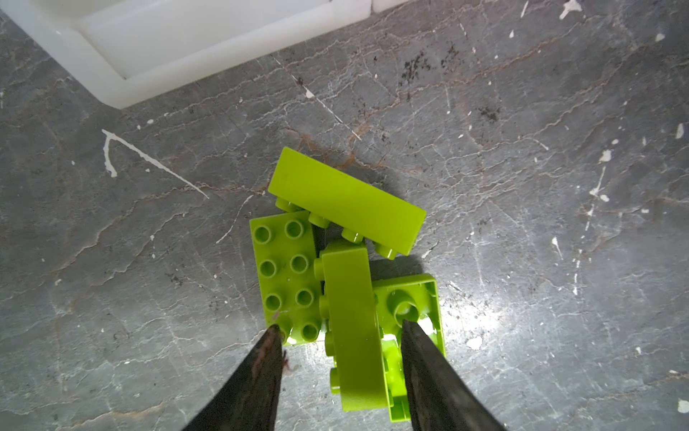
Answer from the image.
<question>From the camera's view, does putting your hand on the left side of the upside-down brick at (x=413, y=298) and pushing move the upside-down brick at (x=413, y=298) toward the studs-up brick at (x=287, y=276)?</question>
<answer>no</answer>
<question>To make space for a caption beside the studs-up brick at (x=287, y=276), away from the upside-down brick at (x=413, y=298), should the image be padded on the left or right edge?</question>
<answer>left</answer>
